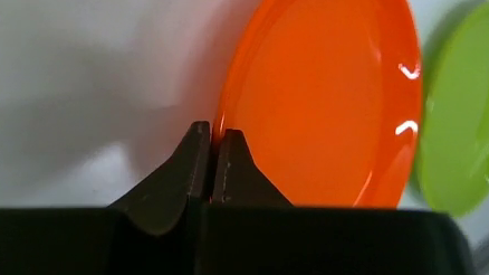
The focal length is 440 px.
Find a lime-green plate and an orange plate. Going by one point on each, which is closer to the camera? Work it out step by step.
Lime-green plate: pixel (477, 88), depth ~ 30.7 cm
Orange plate: pixel (320, 93), depth ~ 19.9 cm
Depths: 19.9 < 30.7
Closer: orange plate
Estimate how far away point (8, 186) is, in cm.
13.0
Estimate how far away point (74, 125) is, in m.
0.139
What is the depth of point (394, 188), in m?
0.235
